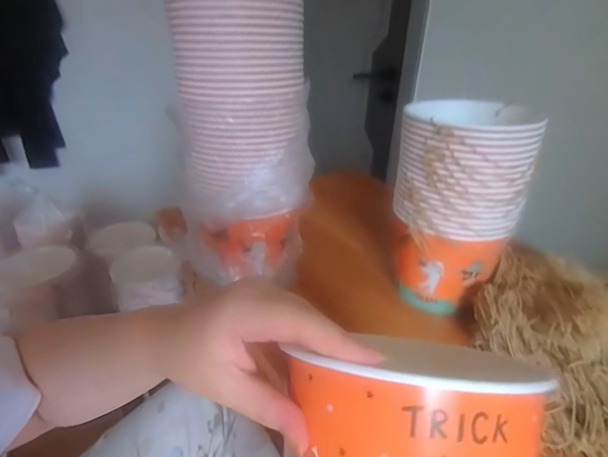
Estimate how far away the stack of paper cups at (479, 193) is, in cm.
51.9
